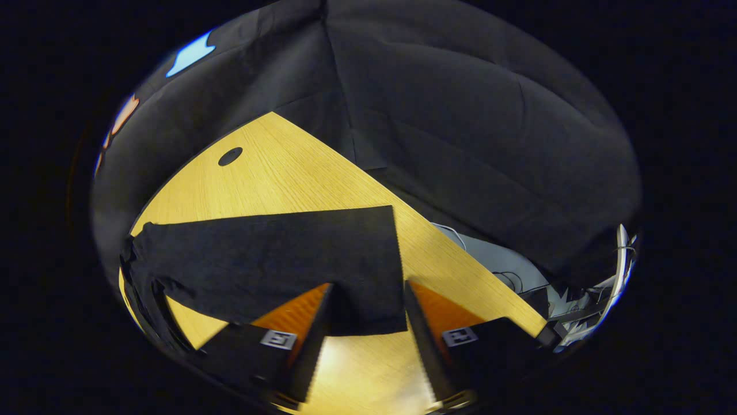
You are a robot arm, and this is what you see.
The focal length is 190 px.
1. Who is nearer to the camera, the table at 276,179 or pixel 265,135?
The table at 276,179 is closer.
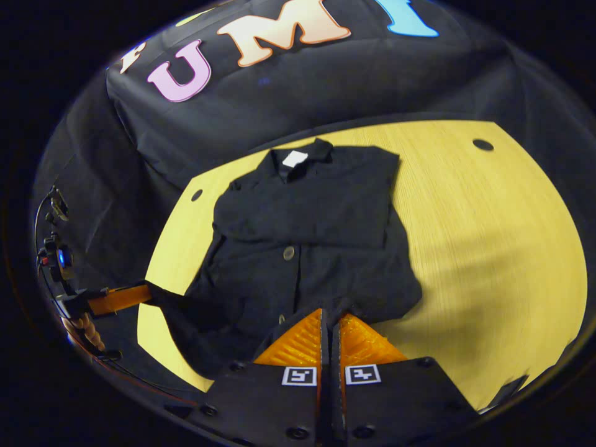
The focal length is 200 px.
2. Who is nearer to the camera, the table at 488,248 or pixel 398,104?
The table at 488,248 is closer.
